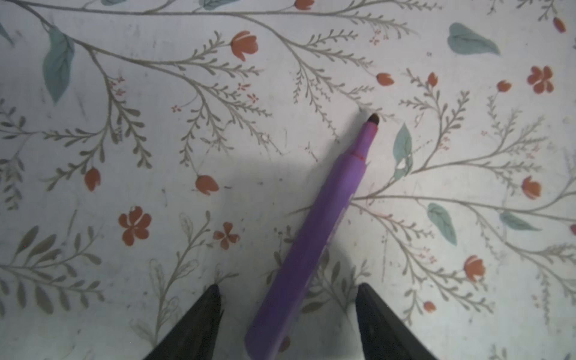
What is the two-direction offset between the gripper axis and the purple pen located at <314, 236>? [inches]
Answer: Right 0.5 inches and up 1.0 inches
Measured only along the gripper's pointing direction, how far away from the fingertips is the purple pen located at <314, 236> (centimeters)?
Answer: ~0.9 centimeters
